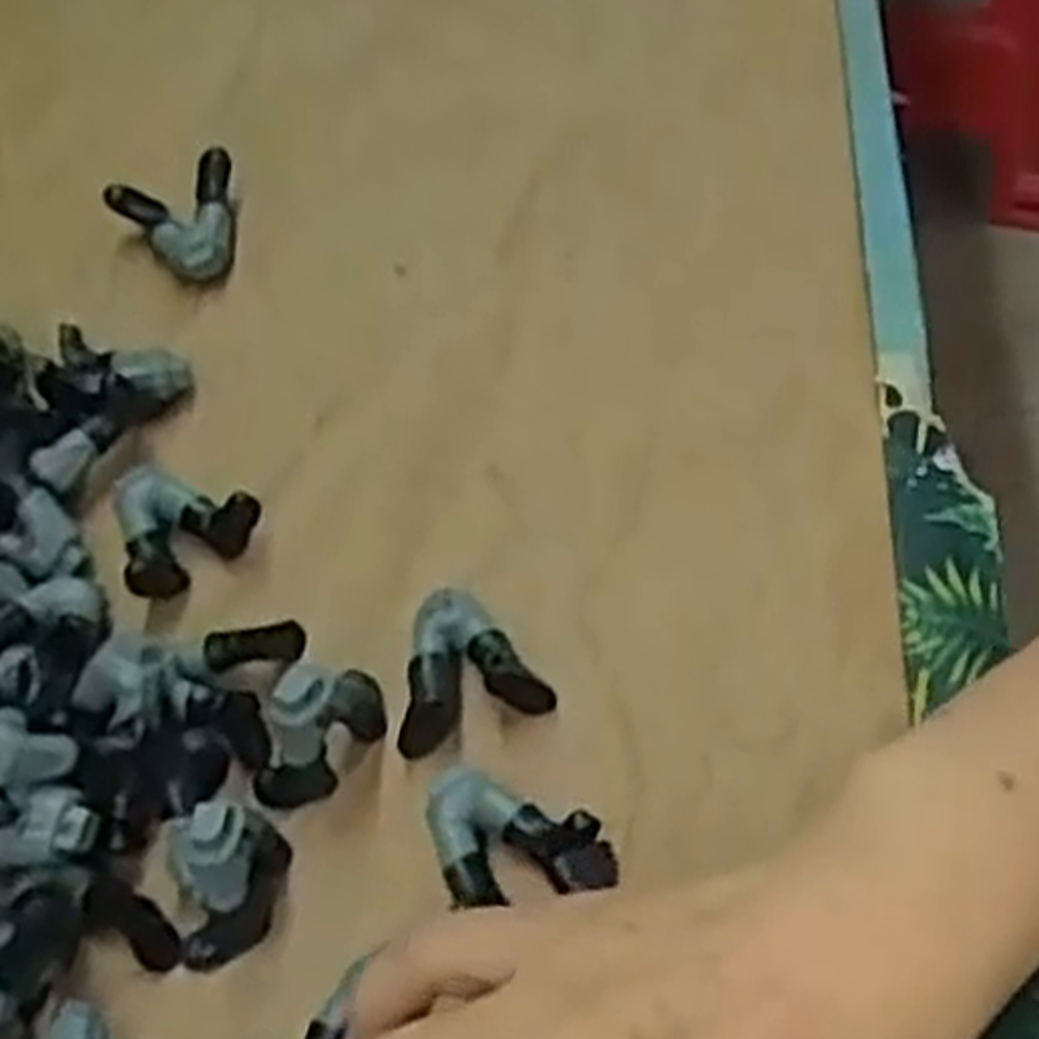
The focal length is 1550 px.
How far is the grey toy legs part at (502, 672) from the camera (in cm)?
38.2
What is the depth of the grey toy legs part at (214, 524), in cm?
41.9
